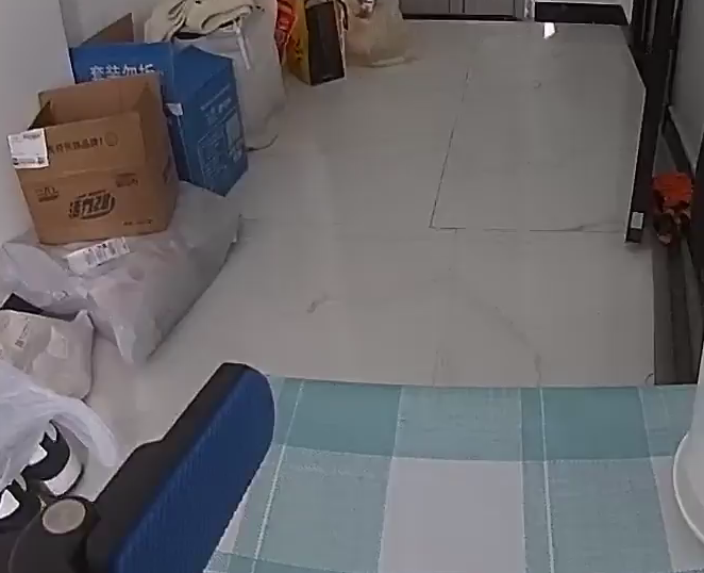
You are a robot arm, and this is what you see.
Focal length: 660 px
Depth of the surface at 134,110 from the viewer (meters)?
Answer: 1.007
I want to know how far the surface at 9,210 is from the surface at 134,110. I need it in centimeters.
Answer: 33.4
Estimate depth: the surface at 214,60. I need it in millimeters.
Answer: 1360
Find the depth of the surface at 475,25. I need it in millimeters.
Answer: 2272
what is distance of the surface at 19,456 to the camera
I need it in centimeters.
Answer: 77.2
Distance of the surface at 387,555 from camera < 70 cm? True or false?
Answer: true
